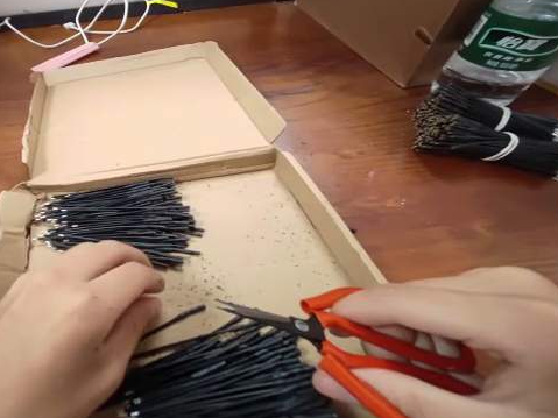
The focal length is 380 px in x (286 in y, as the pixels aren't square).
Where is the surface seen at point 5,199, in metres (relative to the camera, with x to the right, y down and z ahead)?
(-0.194, 0.000, 0.239)

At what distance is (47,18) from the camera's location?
45.7cm

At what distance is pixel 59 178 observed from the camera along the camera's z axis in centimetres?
26.7

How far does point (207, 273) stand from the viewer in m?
0.267

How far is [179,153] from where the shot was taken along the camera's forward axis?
29.9 centimetres

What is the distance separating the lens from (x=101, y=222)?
25.8 cm

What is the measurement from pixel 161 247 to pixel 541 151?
0.302 meters

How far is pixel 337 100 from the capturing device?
41.0 cm

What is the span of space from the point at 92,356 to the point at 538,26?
405mm

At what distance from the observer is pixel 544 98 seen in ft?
1.618

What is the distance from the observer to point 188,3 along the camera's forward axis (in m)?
0.518

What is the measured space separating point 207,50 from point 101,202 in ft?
0.894

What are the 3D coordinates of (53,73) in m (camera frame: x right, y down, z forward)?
(-0.255, -0.205, 0.363)

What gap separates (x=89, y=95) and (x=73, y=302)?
0.300 meters

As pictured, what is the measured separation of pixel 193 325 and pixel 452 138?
0.255 metres

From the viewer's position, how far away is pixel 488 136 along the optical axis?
34.7 centimetres

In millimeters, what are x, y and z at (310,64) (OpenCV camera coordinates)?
(44, -223, 451)
